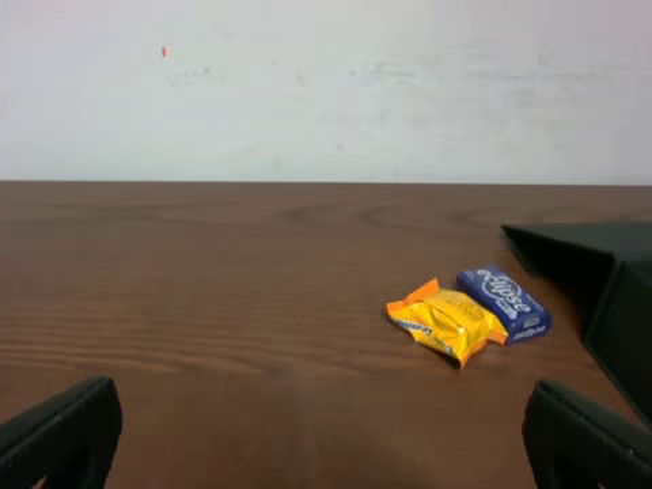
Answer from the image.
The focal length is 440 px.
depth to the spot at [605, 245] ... 14 inches
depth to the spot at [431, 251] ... 18 inches
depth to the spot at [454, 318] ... 13 inches
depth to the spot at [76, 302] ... 15 inches
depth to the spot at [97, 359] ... 13 inches
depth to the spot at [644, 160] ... 24 inches
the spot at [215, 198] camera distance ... 22 inches
